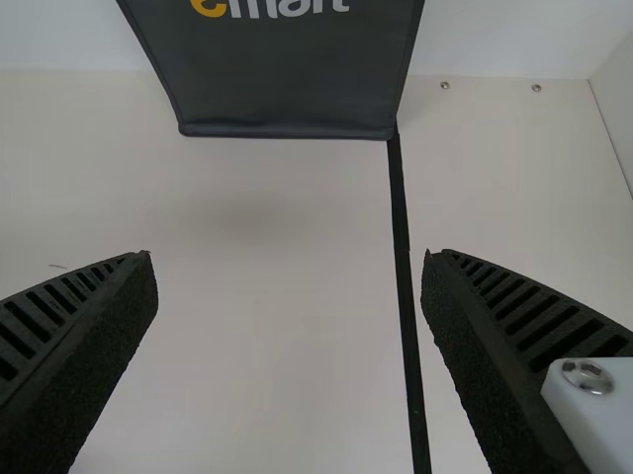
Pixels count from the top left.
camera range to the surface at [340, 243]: 474 millimetres
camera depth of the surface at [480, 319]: 83 millimetres
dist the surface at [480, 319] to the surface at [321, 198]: 424 millimetres
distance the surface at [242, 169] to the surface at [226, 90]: 101 millimetres
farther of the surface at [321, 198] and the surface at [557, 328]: the surface at [321, 198]
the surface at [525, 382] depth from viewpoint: 67 millimetres
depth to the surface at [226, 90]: 472 millimetres
